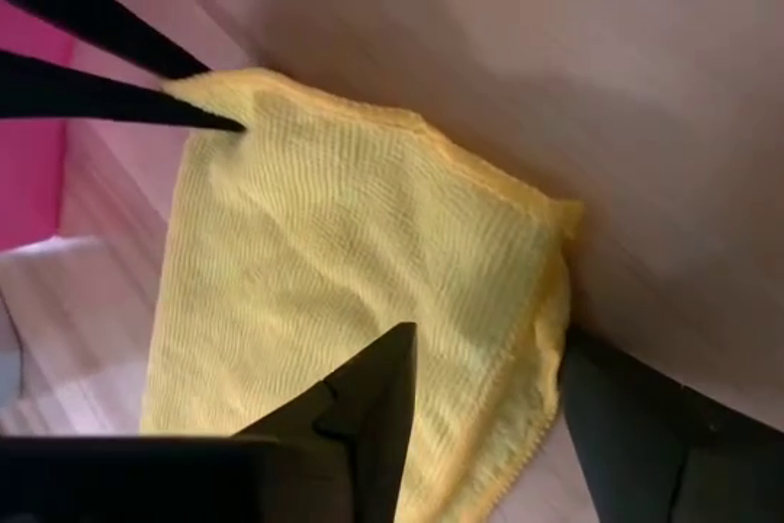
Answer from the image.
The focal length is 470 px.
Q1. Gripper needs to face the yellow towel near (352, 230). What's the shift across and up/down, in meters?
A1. left: 0.037 / up: 0.022

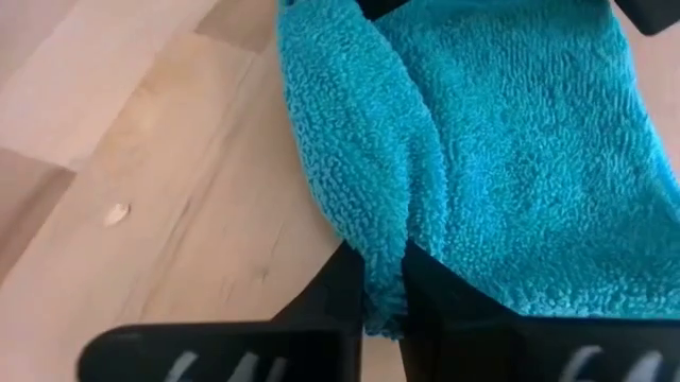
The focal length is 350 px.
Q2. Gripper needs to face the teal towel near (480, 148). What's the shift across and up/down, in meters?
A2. right: 0.037 / up: 0.028

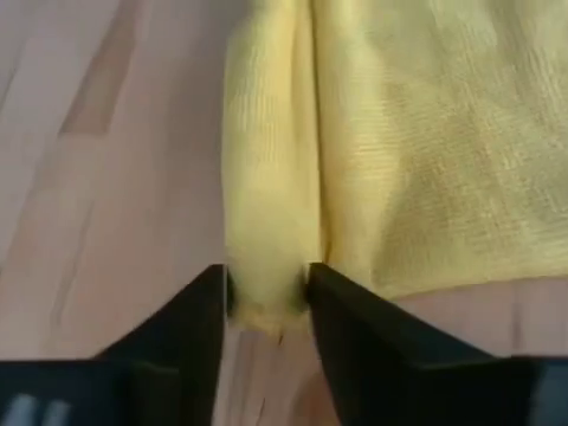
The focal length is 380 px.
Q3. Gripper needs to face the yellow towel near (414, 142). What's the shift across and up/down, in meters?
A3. right: 0.046 / up: 0.035

